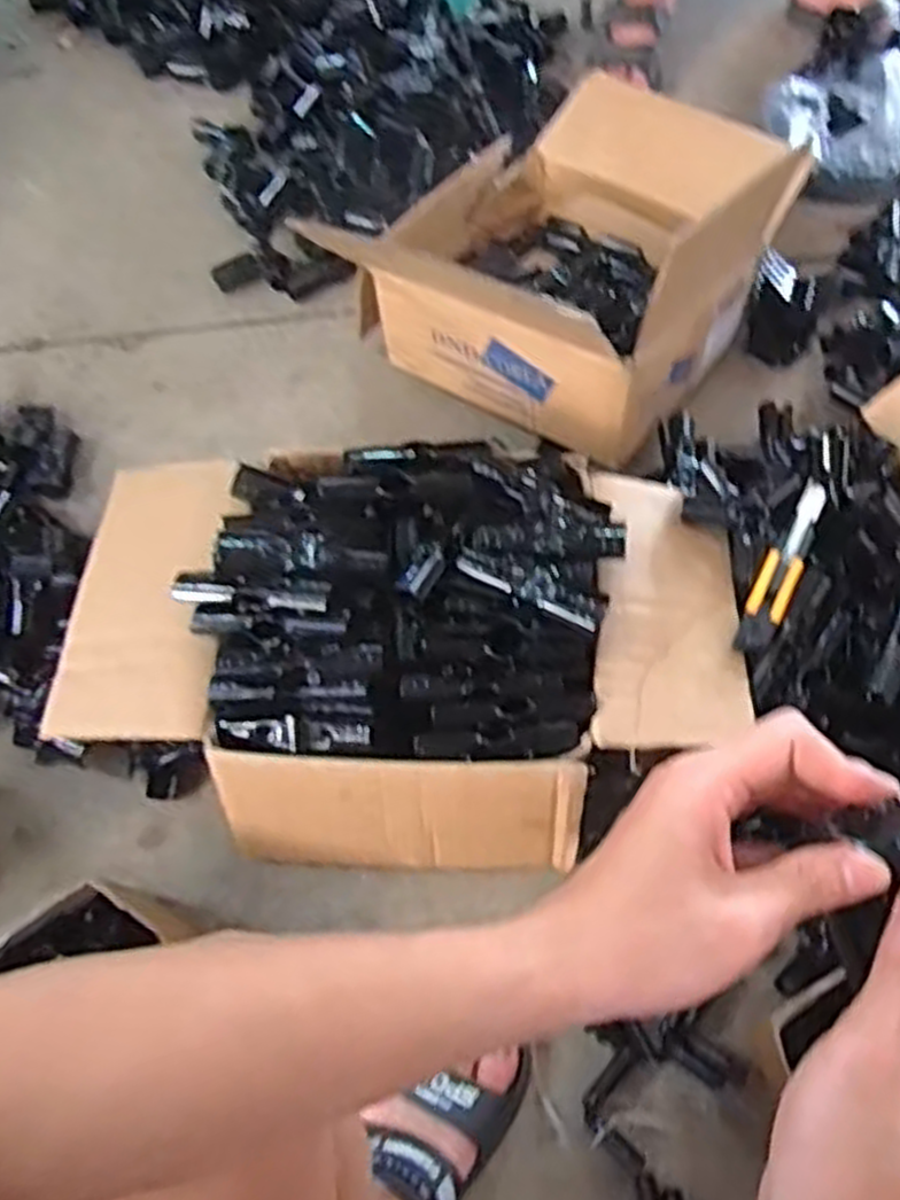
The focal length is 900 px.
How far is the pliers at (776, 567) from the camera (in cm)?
82.7
